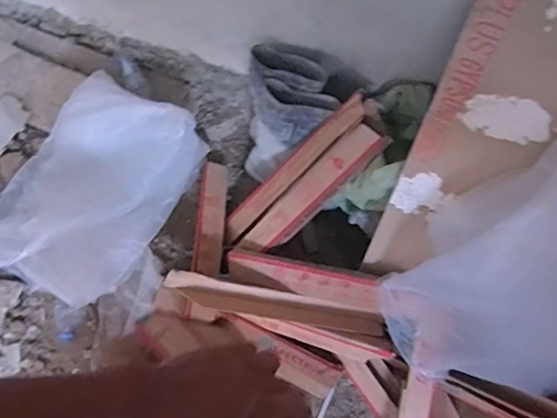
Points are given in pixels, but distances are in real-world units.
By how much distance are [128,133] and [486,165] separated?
2.766ft

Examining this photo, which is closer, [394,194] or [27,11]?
[394,194]

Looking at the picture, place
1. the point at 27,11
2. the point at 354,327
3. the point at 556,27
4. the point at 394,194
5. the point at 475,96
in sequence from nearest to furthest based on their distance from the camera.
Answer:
1. the point at 556,27
2. the point at 475,96
3. the point at 394,194
4. the point at 354,327
5. the point at 27,11

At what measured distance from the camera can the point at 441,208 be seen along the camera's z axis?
3.422 feet

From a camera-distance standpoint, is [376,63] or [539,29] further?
[376,63]

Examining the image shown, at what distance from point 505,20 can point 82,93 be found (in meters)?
0.991

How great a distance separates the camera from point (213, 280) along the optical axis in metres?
1.193

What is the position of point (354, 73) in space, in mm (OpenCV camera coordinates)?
(175, -313, 1191)

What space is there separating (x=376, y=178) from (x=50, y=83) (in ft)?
3.164

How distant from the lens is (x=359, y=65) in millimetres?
1160

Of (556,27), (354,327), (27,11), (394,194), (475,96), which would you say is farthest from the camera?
(27,11)

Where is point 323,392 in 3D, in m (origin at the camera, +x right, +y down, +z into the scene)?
(0.107, 0.434, 1.216)

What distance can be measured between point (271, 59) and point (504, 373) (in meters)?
0.824

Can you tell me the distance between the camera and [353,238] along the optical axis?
1375mm

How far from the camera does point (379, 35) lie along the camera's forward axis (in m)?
1.084

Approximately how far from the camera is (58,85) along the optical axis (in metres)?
1.450

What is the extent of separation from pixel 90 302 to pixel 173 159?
0.397m

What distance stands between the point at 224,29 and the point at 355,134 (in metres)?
0.476

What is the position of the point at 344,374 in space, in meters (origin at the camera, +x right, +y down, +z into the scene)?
(0.164, 0.408, 1.267)

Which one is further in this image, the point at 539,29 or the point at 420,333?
the point at 420,333

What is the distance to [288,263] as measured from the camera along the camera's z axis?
3.941 ft

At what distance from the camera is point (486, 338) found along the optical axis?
0.983m

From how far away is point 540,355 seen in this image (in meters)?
0.956
